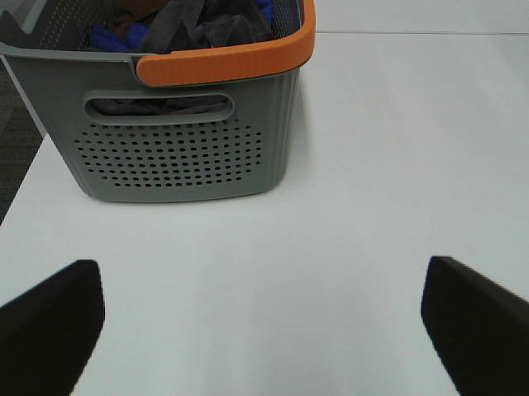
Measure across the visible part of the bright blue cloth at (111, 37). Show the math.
Physical size: about 6.4 cm
Edge pixels: (90, 37), (142, 37)
Apparent size = 142 - 90 = 52 px
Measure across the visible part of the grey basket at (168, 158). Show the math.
Physical size: about 22.3 cm
Edge pixels: (26, 101), (293, 101)
Apparent size = 293 - 26 = 267 px
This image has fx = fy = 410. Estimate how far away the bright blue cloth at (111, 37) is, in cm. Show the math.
Distance from the camera = focal length * physical size / apparent size = 410 * 6.4 / 52 = 50.5 cm
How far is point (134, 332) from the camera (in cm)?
35.4
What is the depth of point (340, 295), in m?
0.379
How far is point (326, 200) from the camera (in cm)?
45.5
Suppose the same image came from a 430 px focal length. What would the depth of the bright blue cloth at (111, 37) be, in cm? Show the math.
Distance from the camera = focal length * physical size / apparent size = 430 * 6.4 / 52 = 52.9 cm
